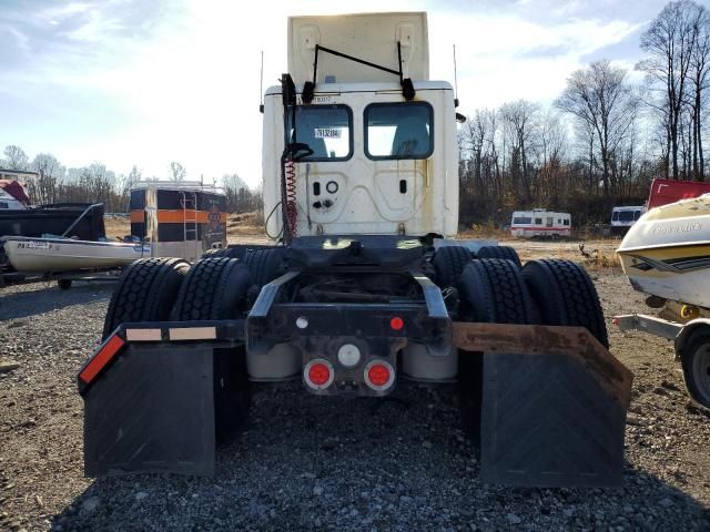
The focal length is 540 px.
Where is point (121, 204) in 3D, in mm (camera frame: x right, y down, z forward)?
(-23828, -6283, 55031)

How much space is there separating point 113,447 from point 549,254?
2447 centimetres

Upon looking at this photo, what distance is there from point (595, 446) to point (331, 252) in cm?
196

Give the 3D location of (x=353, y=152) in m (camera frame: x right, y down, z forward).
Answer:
(-0.02, -1.07, 5.06)

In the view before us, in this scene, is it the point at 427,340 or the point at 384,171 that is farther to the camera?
the point at 384,171

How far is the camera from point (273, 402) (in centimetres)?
421

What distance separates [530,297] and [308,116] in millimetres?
2786

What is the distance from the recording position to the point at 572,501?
2.77 metres

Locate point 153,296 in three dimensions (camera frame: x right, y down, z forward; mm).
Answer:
(-1261, 191, 3377)

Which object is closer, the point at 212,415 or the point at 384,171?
the point at 212,415

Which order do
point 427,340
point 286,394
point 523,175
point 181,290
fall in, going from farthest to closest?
point 523,175, point 286,394, point 181,290, point 427,340

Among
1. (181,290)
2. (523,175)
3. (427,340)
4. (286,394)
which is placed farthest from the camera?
(523,175)

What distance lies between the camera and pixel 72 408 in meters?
4.26

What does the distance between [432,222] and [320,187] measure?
1.11 metres

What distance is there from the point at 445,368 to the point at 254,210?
63580 millimetres

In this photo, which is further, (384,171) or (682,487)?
(384,171)

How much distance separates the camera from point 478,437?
117 inches

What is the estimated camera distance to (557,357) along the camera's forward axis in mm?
2654

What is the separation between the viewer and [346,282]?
4.02 m

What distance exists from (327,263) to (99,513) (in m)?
1.93

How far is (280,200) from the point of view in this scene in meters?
5.08

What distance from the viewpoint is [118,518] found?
2.64 meters

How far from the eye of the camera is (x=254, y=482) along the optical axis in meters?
2.96
